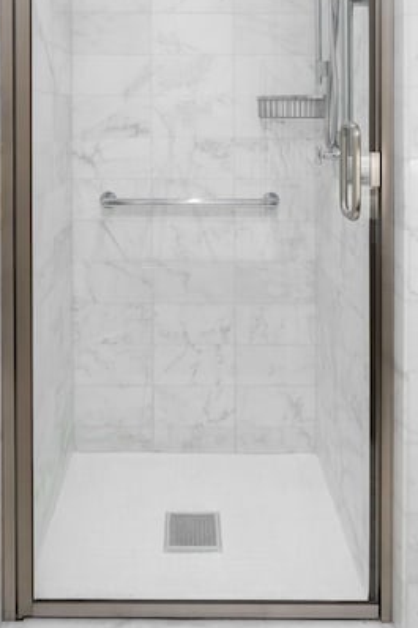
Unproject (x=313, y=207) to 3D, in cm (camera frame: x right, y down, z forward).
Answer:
(26, -27, 207)

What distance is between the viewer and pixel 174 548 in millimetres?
2198

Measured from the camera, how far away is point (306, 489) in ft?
7.36

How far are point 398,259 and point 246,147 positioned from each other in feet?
1.46

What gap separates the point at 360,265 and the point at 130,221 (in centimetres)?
57

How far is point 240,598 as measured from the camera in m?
2.14

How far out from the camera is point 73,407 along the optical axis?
2.18 metres

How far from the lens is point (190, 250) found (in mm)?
2084

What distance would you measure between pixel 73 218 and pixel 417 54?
911mm

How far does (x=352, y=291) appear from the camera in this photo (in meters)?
2.07

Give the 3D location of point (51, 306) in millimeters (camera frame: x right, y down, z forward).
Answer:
(-381, -23, 2061)

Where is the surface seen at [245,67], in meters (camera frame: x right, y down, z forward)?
(0.09, -0.59, 1.96)

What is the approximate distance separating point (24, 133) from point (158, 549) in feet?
3.47

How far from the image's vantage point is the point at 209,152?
2.01m

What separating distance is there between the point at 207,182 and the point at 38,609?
1.07 meters

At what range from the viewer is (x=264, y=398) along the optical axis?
218 centimetres

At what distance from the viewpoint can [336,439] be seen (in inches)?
86.1

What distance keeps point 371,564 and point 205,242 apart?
2.76 ft
